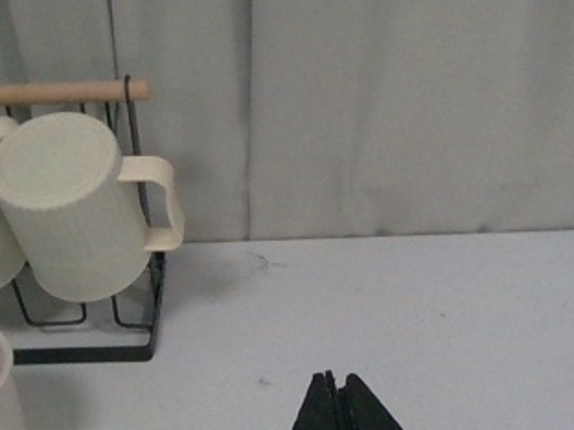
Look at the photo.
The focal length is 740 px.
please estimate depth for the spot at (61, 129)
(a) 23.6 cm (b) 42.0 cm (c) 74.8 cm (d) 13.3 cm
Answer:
(b)
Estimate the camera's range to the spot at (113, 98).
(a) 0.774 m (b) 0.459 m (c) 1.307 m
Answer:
(b)
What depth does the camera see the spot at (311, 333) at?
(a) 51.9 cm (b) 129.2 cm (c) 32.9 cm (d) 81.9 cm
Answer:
(a)
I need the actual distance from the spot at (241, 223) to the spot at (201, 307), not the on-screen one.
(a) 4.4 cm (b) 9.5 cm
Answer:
(b)
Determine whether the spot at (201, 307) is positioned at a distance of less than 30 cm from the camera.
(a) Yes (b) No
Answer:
(b)
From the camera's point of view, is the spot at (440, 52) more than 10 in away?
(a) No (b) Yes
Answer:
(b)
